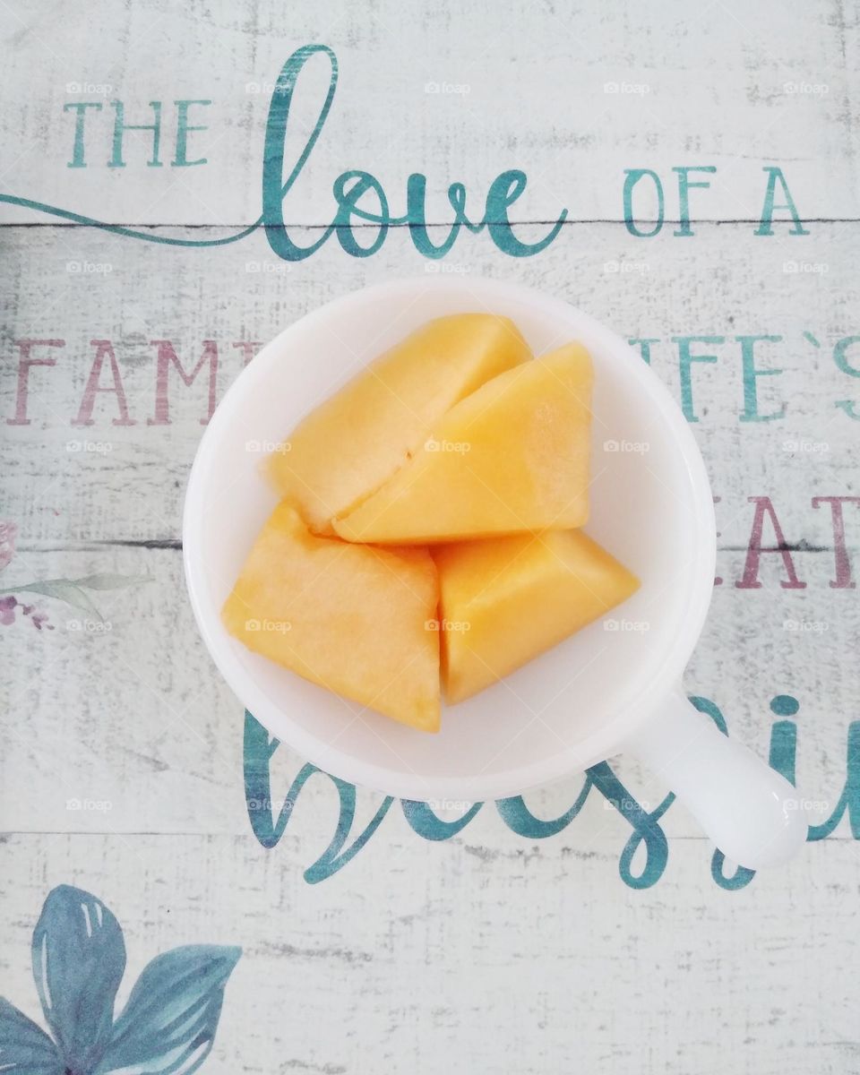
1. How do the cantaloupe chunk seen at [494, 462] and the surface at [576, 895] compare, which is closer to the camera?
It's the cantaloupe chunk seen at [494, 462].
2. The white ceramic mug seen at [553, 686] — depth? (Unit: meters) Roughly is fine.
It's about 0.39 m away.
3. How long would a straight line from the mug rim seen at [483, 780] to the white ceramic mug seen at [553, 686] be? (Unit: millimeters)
I get 32 mm.
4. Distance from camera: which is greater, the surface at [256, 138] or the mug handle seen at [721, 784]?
It would be the surface at [256, 138].
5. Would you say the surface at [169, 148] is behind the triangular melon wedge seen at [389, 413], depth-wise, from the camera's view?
yes
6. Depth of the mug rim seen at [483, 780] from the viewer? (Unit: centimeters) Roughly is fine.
It's 37 cm away.
